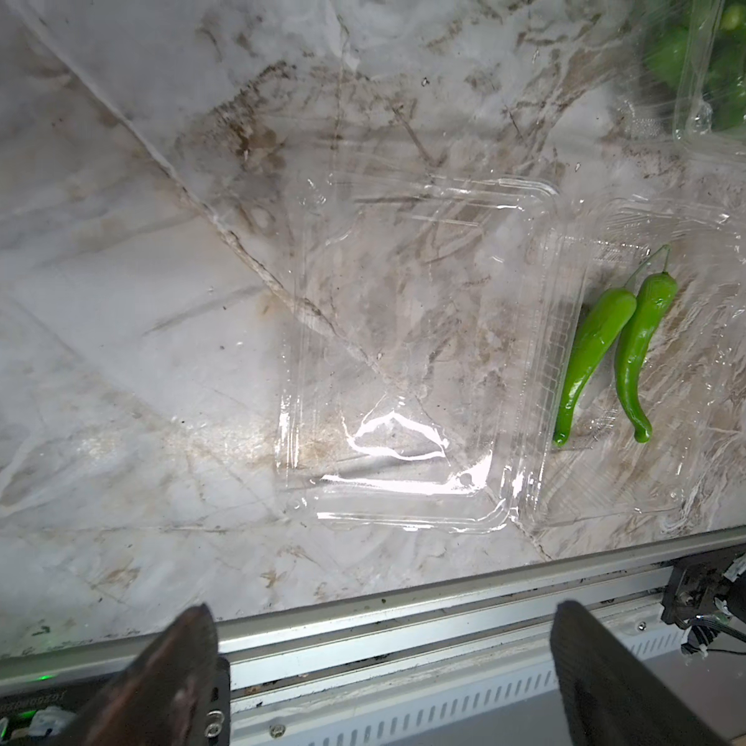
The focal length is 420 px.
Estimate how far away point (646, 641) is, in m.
0.430
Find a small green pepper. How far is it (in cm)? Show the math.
Pixel: (656, 293)
Edges: (629, 418), (655, 274)
Size in the image = √((655 - 629)² + (418 - 274)²) = 146 px
Physical size ≈ 9.2 cm
Depth = focal length × physical size / size in the image = 420 × 9.2 / 146 = 26.5 cm
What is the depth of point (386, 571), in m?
0.283
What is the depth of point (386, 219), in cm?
21.5
